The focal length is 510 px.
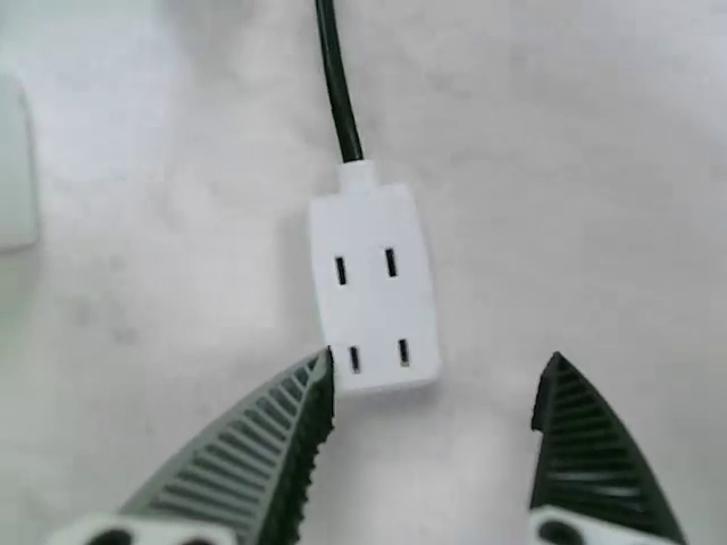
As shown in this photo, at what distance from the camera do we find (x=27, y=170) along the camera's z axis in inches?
5.71

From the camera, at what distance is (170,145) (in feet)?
0.48

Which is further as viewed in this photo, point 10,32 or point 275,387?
point 10,32

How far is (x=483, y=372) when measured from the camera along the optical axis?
5.68 inches

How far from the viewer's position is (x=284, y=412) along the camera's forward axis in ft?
0.34

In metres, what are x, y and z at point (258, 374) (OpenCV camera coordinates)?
(-0.031, 0.030, 0.153)

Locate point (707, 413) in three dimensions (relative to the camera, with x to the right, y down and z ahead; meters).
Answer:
(0.093, 0.038, 0.138)

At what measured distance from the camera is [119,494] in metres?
0.17

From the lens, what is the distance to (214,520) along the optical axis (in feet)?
0.26

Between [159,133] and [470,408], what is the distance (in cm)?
11.7

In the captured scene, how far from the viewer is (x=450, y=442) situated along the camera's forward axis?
0.487 ft

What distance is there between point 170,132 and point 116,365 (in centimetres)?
7.2

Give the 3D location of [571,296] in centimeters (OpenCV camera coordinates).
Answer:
(5.6, 0.6, 13.8)

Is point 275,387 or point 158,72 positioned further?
point 158,72

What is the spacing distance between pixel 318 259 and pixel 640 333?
0.289ft

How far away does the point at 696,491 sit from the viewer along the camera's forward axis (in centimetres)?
14.1

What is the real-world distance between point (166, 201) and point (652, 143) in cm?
13.1

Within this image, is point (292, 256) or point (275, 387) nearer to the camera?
point (275, 387)

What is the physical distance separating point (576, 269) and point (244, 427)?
94mm

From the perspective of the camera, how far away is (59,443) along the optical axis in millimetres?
165

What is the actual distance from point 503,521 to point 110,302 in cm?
13.3
